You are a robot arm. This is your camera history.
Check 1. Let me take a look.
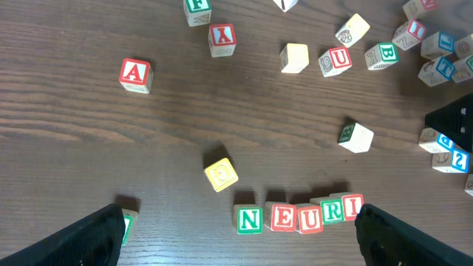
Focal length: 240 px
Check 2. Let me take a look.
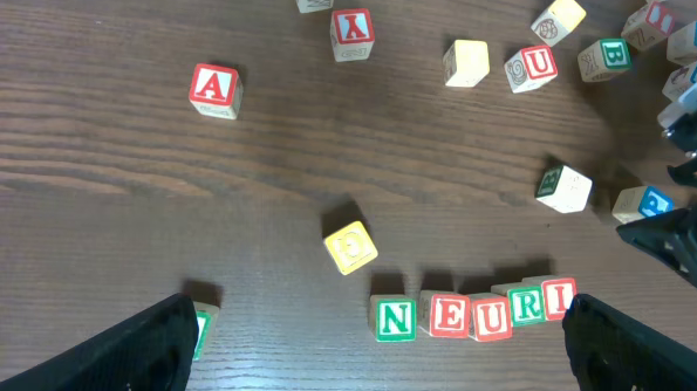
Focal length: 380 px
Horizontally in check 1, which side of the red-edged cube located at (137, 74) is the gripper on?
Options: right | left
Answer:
right
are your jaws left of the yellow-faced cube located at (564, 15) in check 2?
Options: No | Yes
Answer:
Yes
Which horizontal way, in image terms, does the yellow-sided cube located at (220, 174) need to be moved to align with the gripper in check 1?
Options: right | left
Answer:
right
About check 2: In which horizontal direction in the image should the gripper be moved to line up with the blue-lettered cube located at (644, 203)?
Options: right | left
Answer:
right
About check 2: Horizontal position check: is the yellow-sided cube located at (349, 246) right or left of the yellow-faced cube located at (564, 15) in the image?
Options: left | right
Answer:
left
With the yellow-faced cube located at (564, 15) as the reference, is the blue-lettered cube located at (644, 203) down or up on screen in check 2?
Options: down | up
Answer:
down
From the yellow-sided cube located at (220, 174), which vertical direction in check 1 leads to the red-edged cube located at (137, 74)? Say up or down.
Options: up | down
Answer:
up
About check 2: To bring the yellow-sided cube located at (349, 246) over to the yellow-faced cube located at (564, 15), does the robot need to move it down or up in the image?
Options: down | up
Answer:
up
